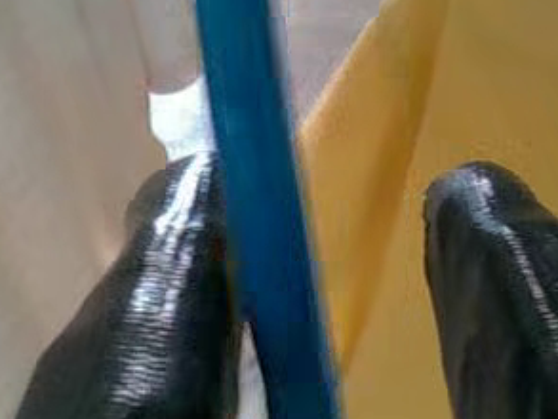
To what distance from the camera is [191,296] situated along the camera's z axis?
0.076 meters

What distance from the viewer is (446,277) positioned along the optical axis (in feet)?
0.299

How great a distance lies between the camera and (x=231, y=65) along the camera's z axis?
0.075 meters

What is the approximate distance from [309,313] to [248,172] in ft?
0.050

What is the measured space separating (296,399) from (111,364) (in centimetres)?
2.0

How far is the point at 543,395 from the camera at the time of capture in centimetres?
6.5

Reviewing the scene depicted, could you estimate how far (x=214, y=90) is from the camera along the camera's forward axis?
7.6 cm

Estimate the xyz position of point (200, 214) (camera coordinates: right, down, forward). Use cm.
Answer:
(-0.9, 0.1, 8.6)

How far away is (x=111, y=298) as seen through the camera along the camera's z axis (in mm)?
74

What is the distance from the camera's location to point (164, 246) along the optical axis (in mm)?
81

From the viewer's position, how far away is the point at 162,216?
86 millimetres

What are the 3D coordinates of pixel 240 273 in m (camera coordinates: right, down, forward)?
(-0.004, 0.006, 0.078)

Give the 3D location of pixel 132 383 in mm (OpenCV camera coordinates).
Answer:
(-12, 14, 65)

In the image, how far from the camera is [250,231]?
0.249 feet

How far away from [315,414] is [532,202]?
0.105ft
